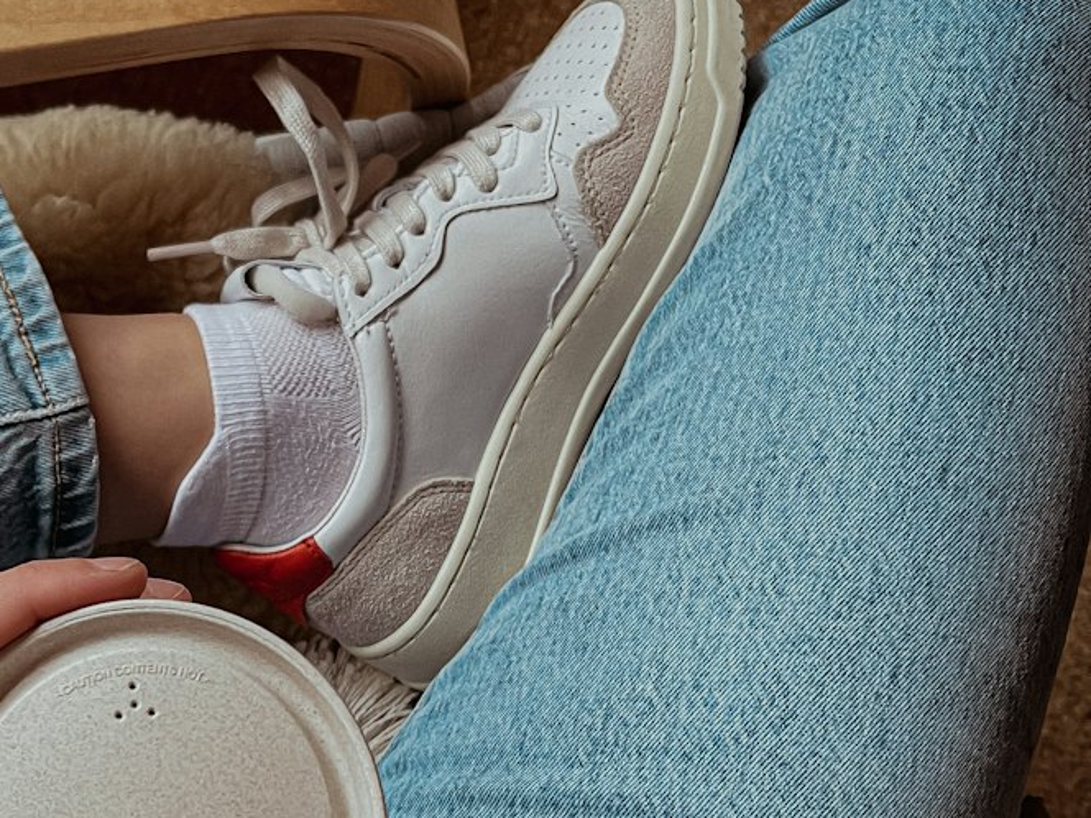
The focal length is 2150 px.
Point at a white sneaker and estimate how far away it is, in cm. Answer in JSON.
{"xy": [492, 298], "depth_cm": 65.1}
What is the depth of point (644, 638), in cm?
55.6
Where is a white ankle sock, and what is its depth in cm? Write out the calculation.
Pixel: (268, 429)
Edge pixels: (242, 544), (294, 321)
Apparent size = √((294 − 242)² + (544 − 321)²) = 229 px
Real size ≈ 6.9 cm
Distance = focal length × real size / apparent size = 2150 × 6.9 / 229 = 64.8 cm
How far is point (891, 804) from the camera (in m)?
0.530
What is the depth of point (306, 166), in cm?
70.2
